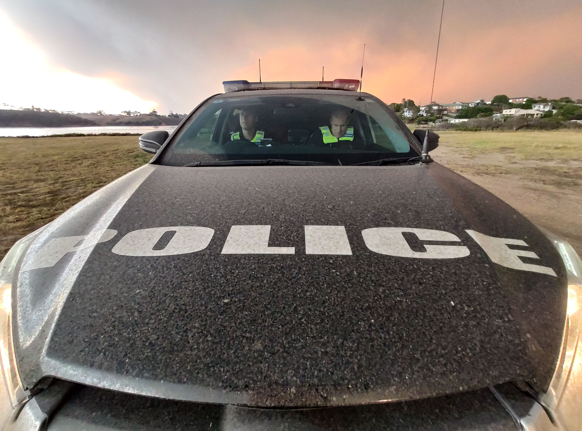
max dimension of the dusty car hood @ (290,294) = 5.3 feet
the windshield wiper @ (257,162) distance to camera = 6.2 feet
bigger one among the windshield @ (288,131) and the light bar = The windshield
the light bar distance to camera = 9.5 feet
